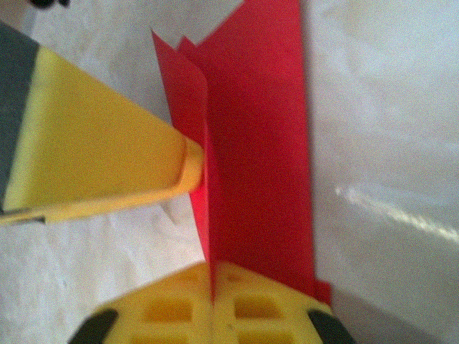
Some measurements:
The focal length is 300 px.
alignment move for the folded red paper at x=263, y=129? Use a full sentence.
You point straight at the folded red paper at x=263, y=129 after moving 16 mm to the right and 38 mm up.
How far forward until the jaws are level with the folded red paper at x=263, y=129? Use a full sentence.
Ignoring sideways offset, the folded red paper at x=263, y=129 is ahead of the fingertips along the approach axis by 28 mm.
